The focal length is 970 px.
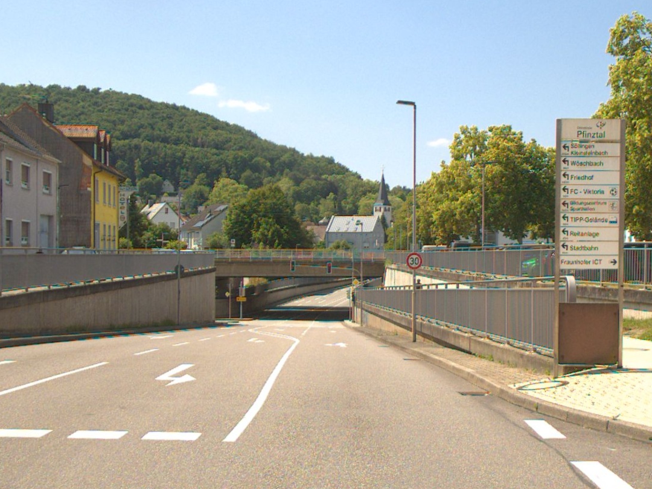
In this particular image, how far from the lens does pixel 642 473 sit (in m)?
7.82

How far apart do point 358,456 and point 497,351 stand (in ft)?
39.2

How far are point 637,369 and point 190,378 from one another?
7226mm

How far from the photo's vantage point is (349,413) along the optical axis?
11.9 metres

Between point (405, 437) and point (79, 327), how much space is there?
28.3 m

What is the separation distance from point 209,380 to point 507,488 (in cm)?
931

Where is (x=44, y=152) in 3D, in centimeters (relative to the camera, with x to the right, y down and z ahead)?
(-1723, -539, 6103)

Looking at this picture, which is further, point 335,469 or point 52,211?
point 52,211

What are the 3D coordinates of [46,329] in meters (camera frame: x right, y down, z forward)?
(-9.07, 2.63, 32.09)

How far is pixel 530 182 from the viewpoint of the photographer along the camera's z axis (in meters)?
48.8

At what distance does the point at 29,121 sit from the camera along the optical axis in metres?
73.4

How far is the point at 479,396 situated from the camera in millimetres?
14308

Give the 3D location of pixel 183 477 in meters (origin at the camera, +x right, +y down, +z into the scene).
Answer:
(-1.10, 1.73, 7.62)

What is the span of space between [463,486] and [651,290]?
68.7 ft

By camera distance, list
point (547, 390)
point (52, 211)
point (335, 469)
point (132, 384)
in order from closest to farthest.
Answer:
point (335, 469) → point (547, 390) → point (132, 384) → point (52, 211)

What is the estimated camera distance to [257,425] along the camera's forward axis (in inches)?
421

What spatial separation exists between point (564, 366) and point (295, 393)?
412 cm

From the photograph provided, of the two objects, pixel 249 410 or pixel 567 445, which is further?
pixel 249 410

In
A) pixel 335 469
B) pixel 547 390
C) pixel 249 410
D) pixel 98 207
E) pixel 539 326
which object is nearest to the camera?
pixel 335 469

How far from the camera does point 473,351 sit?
23.2 m

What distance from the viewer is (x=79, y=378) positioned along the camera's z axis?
633 inches

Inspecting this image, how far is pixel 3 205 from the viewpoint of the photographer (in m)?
50.8

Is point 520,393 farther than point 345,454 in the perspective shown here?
Yes
